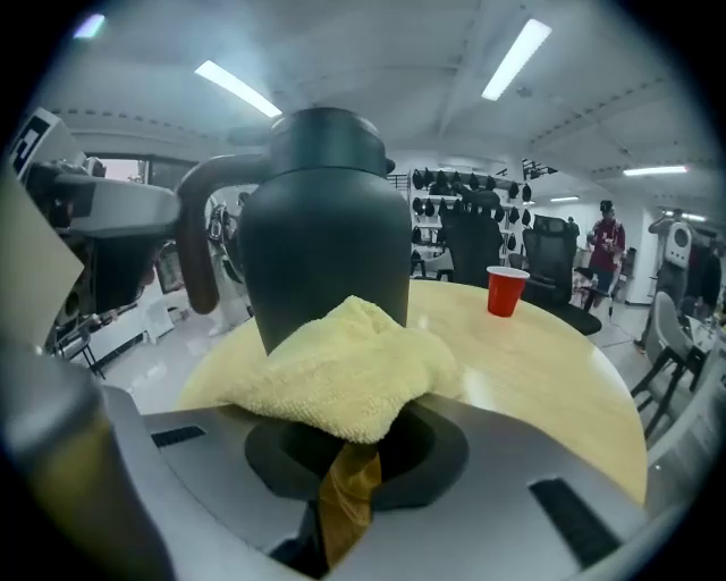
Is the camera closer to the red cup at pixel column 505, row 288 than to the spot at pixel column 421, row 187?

Yes.

